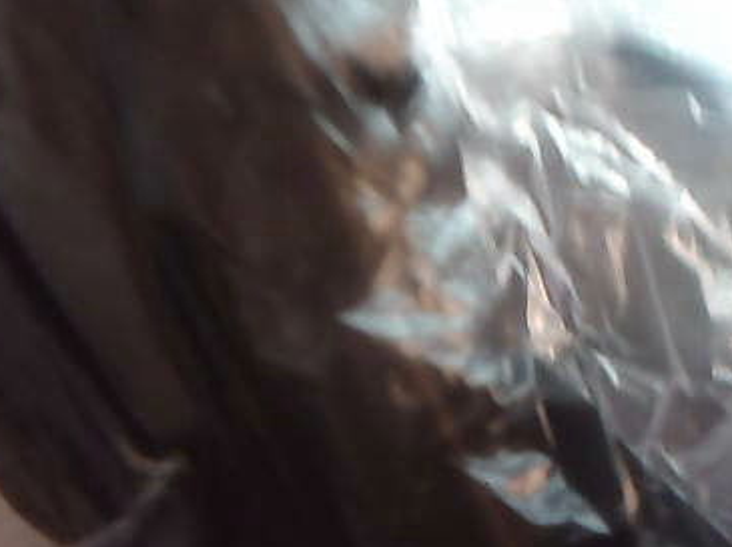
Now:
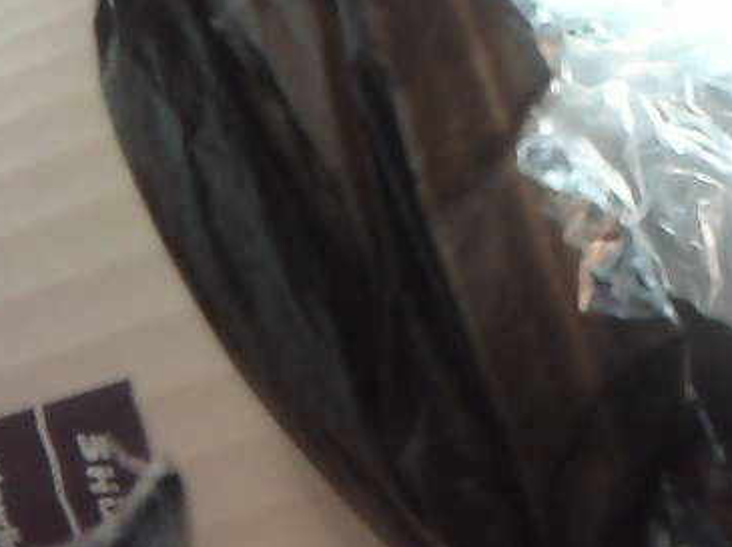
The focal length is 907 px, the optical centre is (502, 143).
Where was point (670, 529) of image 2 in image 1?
on the gripper
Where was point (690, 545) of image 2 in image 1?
on the gripper
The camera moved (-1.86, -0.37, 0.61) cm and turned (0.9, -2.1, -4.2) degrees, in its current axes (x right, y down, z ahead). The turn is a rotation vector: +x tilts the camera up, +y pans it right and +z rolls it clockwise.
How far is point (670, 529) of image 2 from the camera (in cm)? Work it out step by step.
Same point in image 1: it moves with the camera, so can't triangulate
Estimated depth ≈ 8.8 cm
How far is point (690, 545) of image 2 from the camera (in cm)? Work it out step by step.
Same point in image 1: it moves with the camera, so can't triangulate
Estimated depth ≈ 8.5 cm
